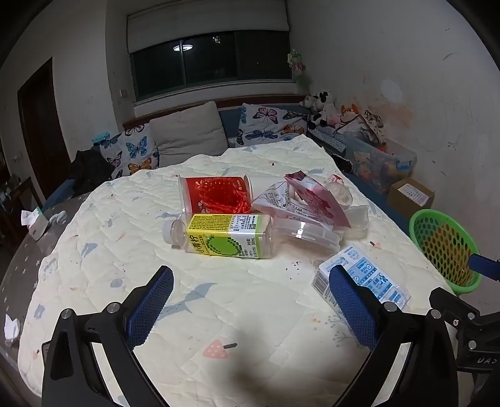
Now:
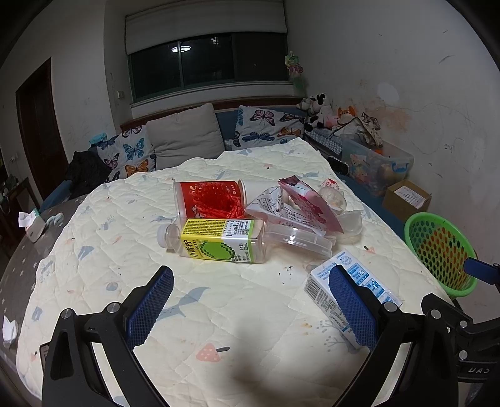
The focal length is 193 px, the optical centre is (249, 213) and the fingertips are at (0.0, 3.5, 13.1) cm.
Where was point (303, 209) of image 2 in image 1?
[310, 204]
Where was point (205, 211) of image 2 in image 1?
[212, 206]
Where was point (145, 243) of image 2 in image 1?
[150, 239]
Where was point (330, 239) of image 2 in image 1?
[338, 234]
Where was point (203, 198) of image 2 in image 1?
[210, 193]
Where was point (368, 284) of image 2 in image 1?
[376, 279]
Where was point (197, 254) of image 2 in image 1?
[203, 249]
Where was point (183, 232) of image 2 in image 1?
[189, 227]
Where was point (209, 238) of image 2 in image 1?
[216, 233]
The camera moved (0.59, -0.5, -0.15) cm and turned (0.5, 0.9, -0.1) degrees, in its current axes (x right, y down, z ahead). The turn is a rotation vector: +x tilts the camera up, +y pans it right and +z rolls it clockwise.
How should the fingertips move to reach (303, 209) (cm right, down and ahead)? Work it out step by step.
Match in image 1: (310, 204)
Lens distortion: small
Without the rotation = (310, 204) rotated by (-0.5, -0.9, 0.1) degrees = (307, 206)
Disparity in x = 307 - 303 = 4 px, too small to triangulate
Depth by eye: about 23.8 cm
Right of the camera: about 6.9 cm
Down from the camera: about -0.5 cm
From the fingertips = (right, down, depth) - fingertips = (6.9, -0.5, 23.8) - (0.0, 3.5, 13.1) = (6.9, -4.0, 10.7) cm
Would closing now pinch that exact spot? no
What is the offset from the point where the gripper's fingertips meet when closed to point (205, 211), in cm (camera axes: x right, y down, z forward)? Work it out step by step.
Match in image 1: (212, 206)
Lens distortion: small
Without the rotation = (212, 206) rotated by (-0.5, -0.9, 0.1) degrees = (209, 208)
Disparity in x = 209 - 205 = 4 px, too small to triangulate
Depth by eye: about 27.7 cm
Right of the camera = (x - centre x) * depth / focal length = (205 - 249) * 27.7 / 193 = -6.3 cm
Down from the camera = (y - centre y) * depth / focal length = (211 - 213) * 27.7 / 193 = -0.3 cm
From the fingertips = (right, down, depth) - fingertips = (-6.3, -0.3, 27.7) - (0.0, 3.5, 13.1) = (-6.3, -3.8, 14.6) cm
Would closing now pinch that exact spot? no
